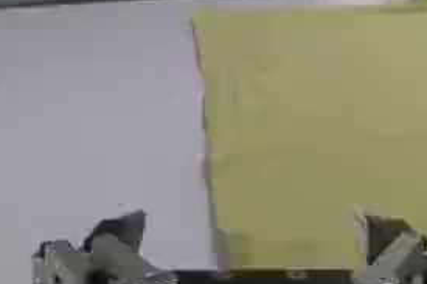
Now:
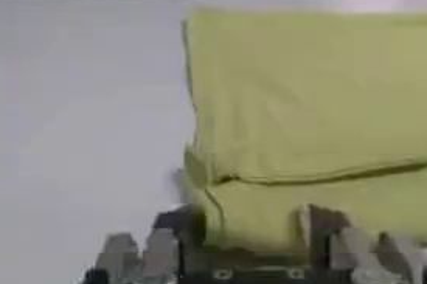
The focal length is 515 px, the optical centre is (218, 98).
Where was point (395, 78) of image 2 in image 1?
[353, 52]
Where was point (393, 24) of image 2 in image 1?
[359, 13]
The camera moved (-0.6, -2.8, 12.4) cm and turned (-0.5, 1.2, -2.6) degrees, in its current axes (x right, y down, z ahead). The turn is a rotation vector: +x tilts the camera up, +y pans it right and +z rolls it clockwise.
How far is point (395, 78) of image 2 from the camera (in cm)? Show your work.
Same point in image 1: (353, 52)
Lens distortion: small
With the camera's turn undone = (353, 52) rotated by (0.5, -1.2, 2.6) degrees = (344, 54)
Parallax in x = 344 - 395 = -51 px
Pixels from centre = 344 - 218 = 126 px
Depth = (focal length * move right - pixels from centre * move ahead) / parallax = (515 * (-0.6) - 126 * 12.4) / (-51) = (-309 - 1562.4) / (-51) = -1871.4 / (-51) = 36.7 cm
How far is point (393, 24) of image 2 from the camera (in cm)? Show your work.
Same point in image 1: (359, 13)
Lens distortion: small
With the camera's turn undone = (359, 13) rotated by (0.5, -1.2, 2.6) degrees = (351, 15)
Parallax in x = 351 - 393 = -42 px
Pixels from centre = 351 - 218 = 133 px
Depth = (focal length * move right - pixels from centre * move ahead) / parallax = (515 * (-0.6) - 133 * 12.4) / (-42) = (-309 - 1649.2) / (-42) = -1958.2 / (-42) = 46.6 cm
